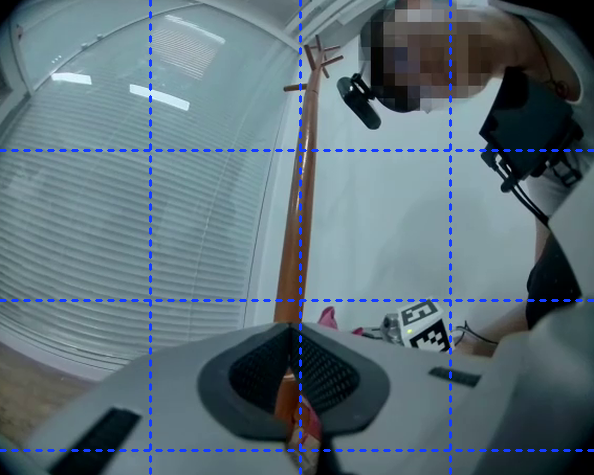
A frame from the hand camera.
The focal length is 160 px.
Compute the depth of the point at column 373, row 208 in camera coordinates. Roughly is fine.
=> 352 mm
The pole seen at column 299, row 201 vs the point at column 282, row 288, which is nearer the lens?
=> the point at column 282, row 288
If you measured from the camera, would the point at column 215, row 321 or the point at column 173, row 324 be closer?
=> the point at column 173, row 324
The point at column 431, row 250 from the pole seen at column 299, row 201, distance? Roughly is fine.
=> 275 mm
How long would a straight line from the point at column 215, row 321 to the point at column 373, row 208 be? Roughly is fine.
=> 507 mm
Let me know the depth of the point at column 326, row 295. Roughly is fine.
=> 357 mm
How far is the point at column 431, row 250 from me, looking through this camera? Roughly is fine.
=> 256 mm
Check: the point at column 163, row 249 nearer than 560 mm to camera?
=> yes
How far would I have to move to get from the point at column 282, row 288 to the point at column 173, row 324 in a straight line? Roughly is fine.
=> 374 mm
